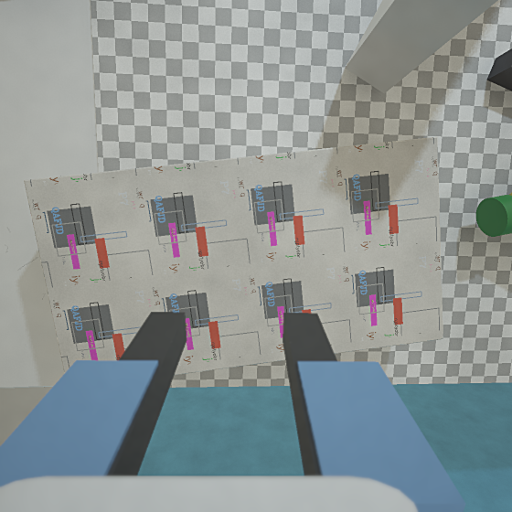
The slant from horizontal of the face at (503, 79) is 90°.
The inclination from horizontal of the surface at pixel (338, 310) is 0°.
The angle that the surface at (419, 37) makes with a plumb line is 0°.
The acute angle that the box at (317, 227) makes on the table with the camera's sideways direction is 6°.
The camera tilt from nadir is 8°.
